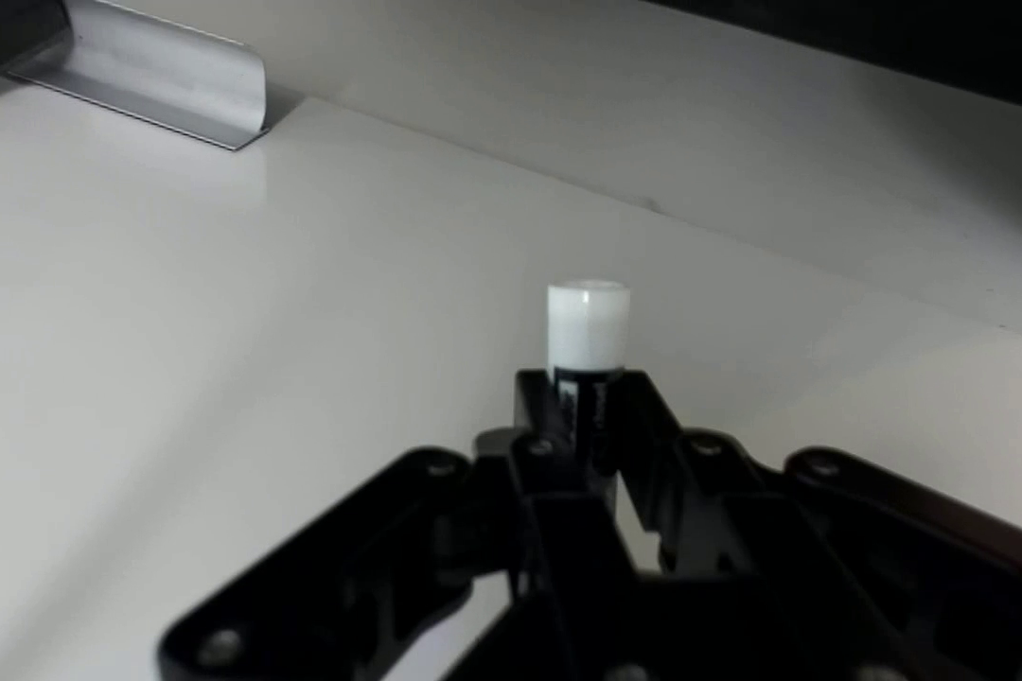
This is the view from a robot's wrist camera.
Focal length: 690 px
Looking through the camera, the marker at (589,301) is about 15 centimeters away.
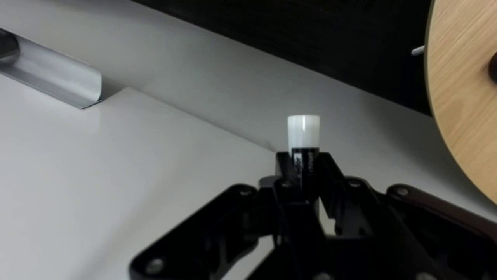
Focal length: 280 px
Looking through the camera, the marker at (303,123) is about 16 centimeters away.
